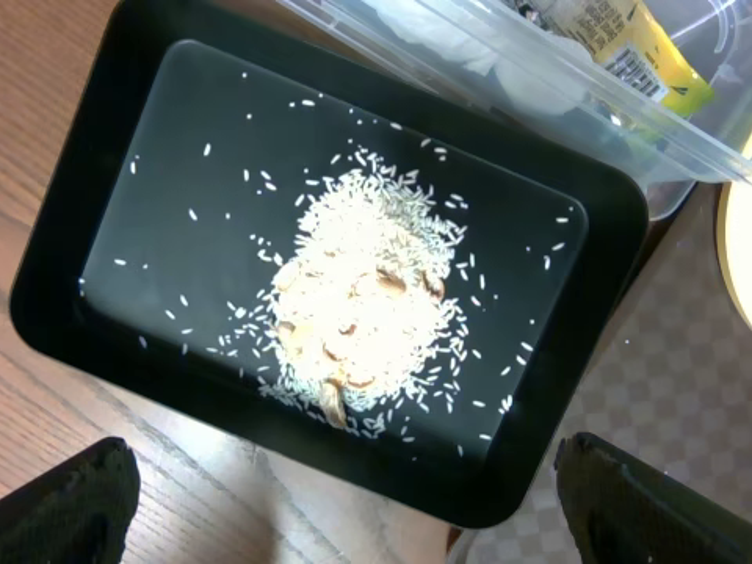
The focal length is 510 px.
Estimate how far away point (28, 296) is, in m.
0.254
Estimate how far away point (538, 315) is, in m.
0.279
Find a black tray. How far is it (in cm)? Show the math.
Location: (198, 69)
Endpoints: (63, 155), (584, 366)
Size in the image = sqrt((584 - 63)^2 + (366 - 155)^2) = 562 px
True size ≈ 27.3 cm
Distance = focal length * true size / size in the image = 510 * 27.3 / 562 = 24.8 cm
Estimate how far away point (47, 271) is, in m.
0.261
